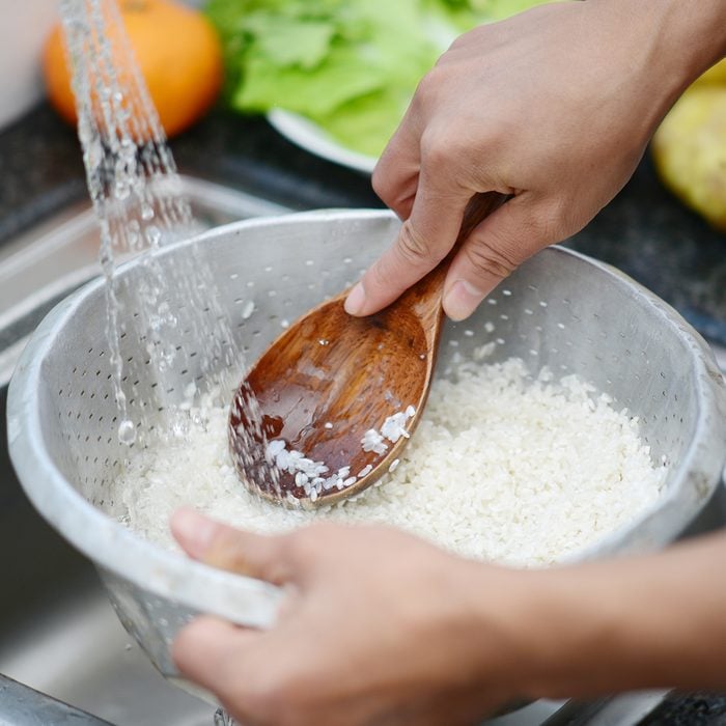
the wooden spoon at (341, 391) grasp width:
6 centimetres
the wooden spoon at (341, 391) distance to camera:
59 centimetres
